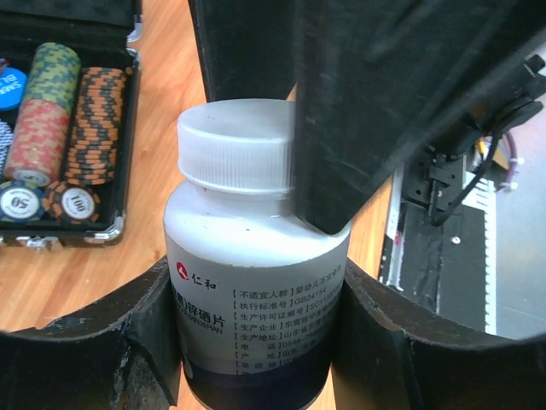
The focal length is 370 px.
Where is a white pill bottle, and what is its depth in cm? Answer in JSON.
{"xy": [257, 265], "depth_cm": 8.6}
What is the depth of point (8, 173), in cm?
29.7
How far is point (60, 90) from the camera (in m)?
0.329
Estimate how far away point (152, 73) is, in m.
0.410
